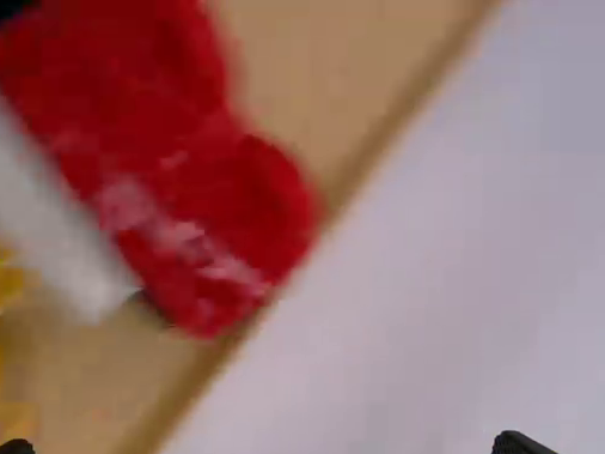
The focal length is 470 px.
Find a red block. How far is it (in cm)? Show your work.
Pixel: (194, 204)
Edges: (81, 198), (228, 91)
Span in pixels = √((228 − 81)² + (198 − 91)²) = 182 px
Actual span ≈ 5.0 cm
Distance = focal length × actual span / span in pixels = 470 × 5.0 / 182 = 12.9 cm
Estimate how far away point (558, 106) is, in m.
0.23
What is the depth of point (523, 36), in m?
0.21
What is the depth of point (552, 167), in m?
0.24
